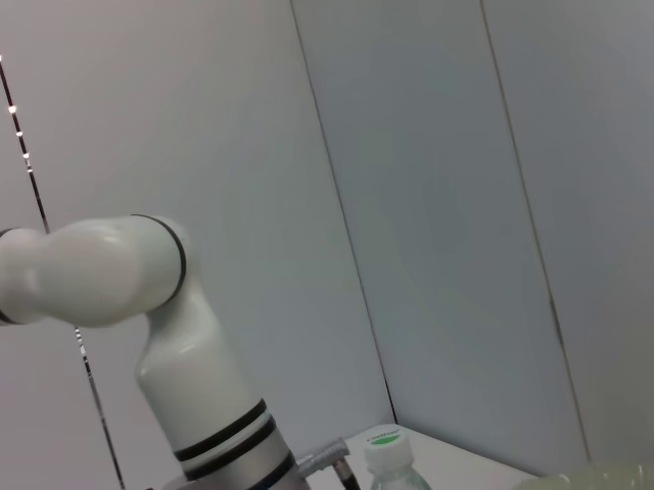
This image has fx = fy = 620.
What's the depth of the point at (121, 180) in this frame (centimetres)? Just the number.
80.9

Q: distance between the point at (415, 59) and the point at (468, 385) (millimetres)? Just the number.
391

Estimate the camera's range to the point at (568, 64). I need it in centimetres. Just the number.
51.2

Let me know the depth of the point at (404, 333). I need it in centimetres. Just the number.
86.6

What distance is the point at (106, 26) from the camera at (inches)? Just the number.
31.8

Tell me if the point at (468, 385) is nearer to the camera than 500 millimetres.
Nope

